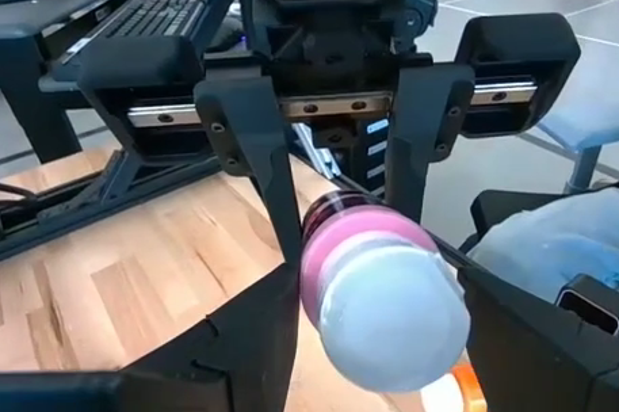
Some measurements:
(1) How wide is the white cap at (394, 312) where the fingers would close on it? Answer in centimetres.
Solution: It's about 2.7 centimetres across.
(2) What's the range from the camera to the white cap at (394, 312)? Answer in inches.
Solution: Somewhere near 3.1 inches.
